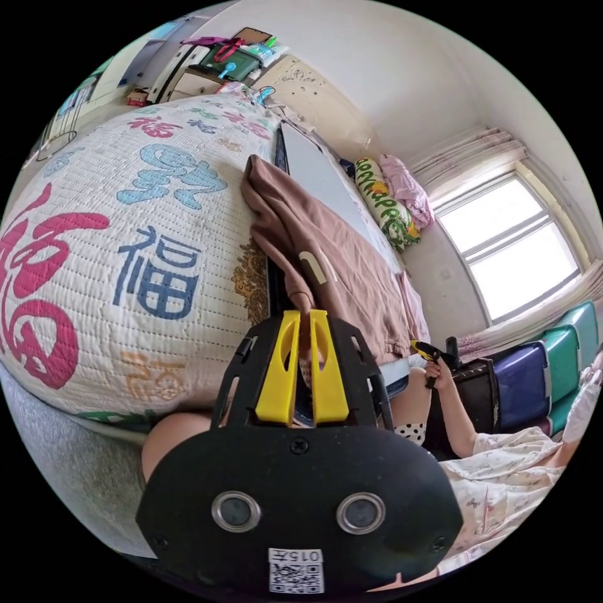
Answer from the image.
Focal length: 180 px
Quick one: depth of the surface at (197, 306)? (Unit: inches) about 6.7 inches
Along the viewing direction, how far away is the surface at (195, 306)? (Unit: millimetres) about 170 millimetres
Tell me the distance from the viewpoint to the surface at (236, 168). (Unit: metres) about 0.321 metres
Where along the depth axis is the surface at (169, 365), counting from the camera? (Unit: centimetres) about 14.1 centimetres
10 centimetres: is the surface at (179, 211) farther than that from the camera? yes
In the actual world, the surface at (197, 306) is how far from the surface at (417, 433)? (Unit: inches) about 31.0 inches
